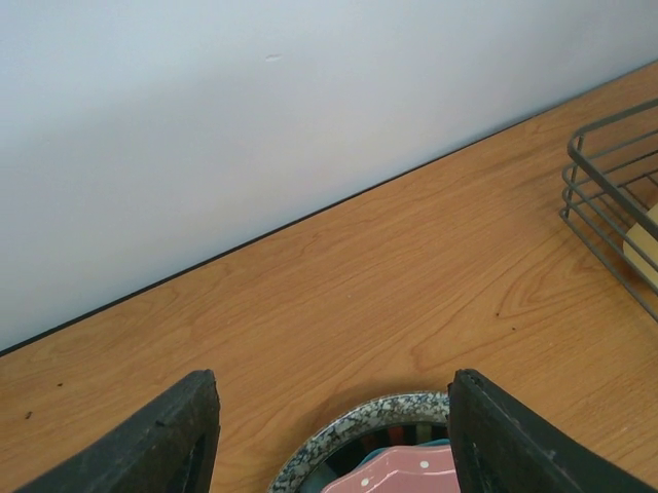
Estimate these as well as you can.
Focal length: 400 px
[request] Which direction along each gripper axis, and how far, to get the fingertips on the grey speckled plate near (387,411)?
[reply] About 5cm to the right, 18cm down and 17cm forward.
